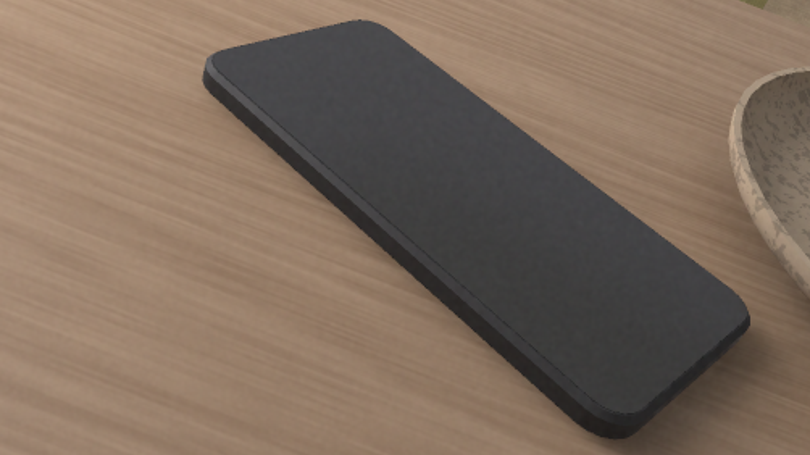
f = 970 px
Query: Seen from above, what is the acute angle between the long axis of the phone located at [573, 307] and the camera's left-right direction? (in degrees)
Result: around 43°
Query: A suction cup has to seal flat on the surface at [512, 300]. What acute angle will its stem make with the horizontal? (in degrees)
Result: around 90°
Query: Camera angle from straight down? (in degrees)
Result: around 53°
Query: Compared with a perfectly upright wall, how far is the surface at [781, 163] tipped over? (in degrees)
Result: around 90°
